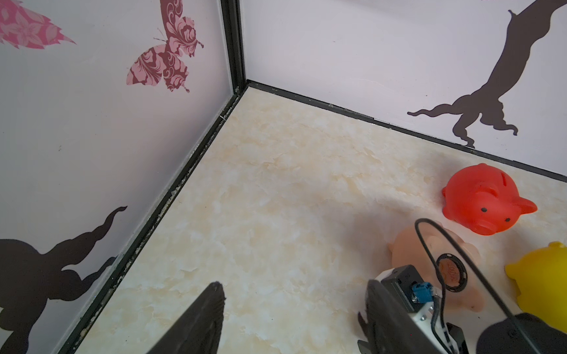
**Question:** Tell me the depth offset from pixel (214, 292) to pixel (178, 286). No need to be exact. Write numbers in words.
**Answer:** Twenty-five centimetres.

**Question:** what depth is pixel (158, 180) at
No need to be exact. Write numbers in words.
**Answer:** Forty-four centimetres.

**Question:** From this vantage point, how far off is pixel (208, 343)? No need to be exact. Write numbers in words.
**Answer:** Eight centimetres.

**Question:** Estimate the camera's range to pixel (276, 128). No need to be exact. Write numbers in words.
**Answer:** Fifty-two centimetres.

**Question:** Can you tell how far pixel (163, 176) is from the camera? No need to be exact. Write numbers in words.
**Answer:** Forty-five centimetres.

